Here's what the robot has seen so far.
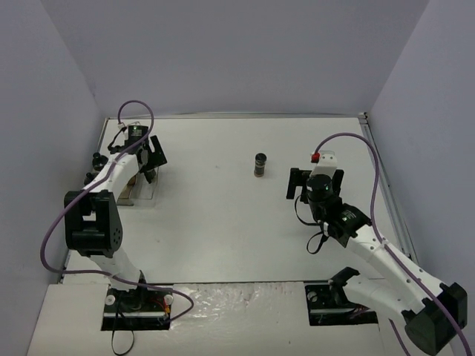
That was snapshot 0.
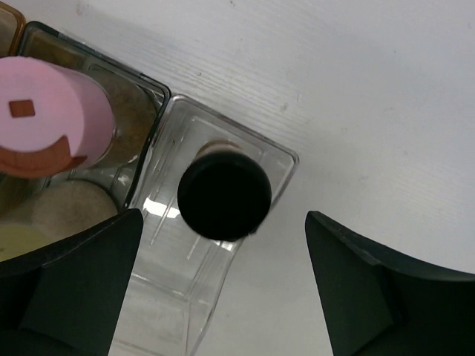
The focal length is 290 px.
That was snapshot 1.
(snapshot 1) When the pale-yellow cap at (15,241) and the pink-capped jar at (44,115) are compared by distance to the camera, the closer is the pink-capped jar.
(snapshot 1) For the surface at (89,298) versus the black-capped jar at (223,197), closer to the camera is the surface at (89,298).
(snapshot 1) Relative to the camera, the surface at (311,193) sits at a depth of 0.237 m.
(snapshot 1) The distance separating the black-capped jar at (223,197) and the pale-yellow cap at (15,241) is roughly 0.105 m.
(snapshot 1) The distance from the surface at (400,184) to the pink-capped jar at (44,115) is 0.248 m.
